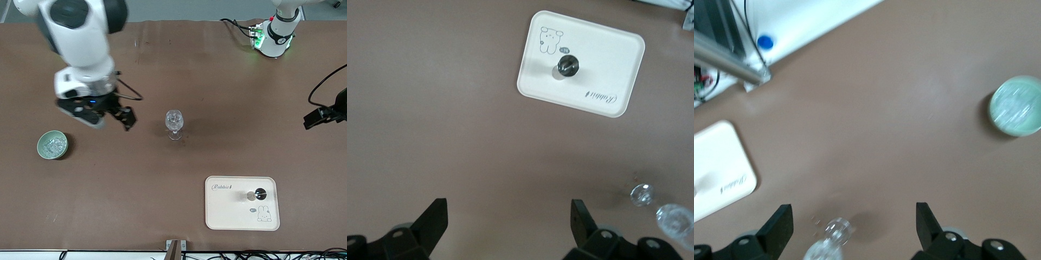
point (816,215)–point (708,92) distance (cm) ... 47.9
sensor-to-bowl at (1016,106) distance (cm) ... 52.2
point (917,124) z-depth (cm) ... 56.8
Euclidean the bowl at (1016,106)–point (855,248) (cm) ... 55.8
